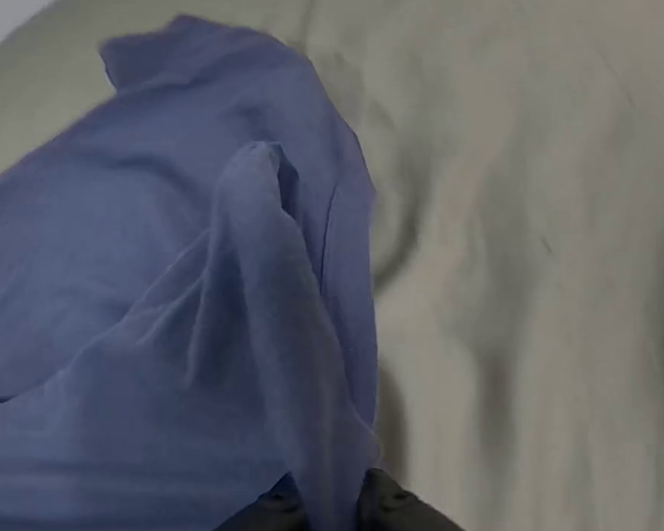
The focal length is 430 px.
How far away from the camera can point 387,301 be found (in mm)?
193

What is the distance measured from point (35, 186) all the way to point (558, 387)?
15.62 inches

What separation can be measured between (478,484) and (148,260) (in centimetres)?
20.8

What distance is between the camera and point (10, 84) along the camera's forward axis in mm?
522

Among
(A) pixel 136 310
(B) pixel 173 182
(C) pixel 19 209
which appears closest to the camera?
(A) pixel 136 310

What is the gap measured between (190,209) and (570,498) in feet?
0.802

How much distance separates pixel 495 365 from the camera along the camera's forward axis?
16.8cm

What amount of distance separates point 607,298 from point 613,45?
0.218 m

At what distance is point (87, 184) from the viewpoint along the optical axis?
0.284 meters

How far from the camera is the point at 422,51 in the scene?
279 millimetres

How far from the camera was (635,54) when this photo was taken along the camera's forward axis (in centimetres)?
24.2

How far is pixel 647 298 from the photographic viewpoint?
164 mm

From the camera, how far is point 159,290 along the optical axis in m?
0.221

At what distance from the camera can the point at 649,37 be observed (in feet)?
0.818

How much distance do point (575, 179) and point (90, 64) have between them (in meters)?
0.514

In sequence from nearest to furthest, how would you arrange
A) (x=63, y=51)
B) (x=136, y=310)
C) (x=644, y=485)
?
(x=644, y=485) → (x=136, y=310) → (x=63, y=51)

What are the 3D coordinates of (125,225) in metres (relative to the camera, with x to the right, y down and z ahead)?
(-0.133, -0.028, 0.254)

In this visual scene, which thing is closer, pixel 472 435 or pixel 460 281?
pixel 472 435

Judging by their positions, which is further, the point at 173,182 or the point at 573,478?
the point at 173,182

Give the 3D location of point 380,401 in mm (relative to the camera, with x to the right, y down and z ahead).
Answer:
(21, 57, 171)

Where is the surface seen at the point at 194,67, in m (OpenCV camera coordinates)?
(-0.110, -0.162, 0.312)

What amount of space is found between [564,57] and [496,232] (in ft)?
0.542

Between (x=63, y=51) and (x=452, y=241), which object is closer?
(x=452, y=241)
